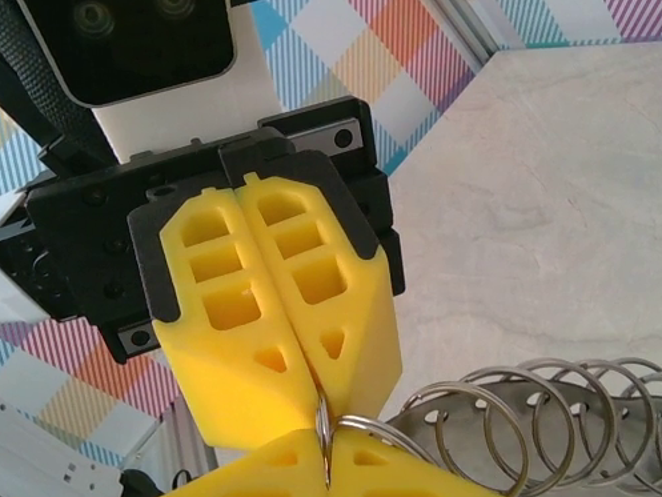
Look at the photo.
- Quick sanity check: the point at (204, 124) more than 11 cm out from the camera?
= Yes
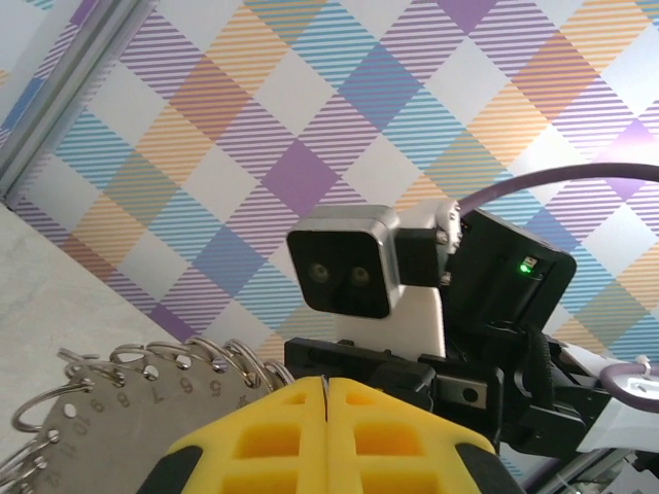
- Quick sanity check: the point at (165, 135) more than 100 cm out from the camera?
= No
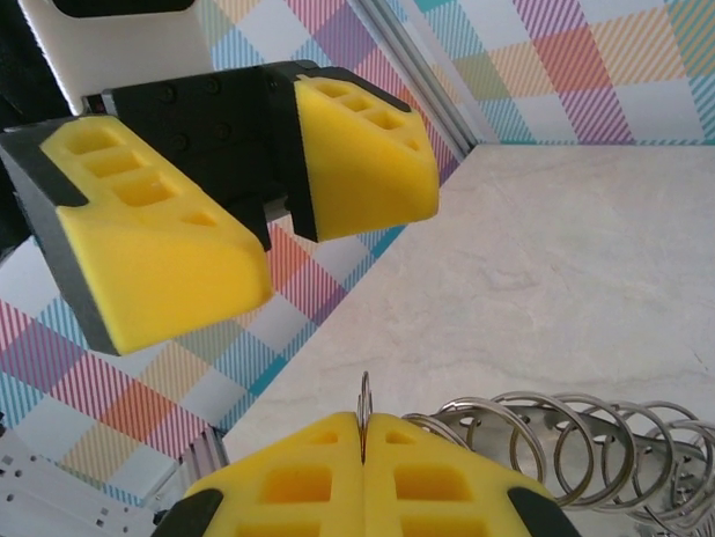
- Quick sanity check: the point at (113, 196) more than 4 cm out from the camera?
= Yes
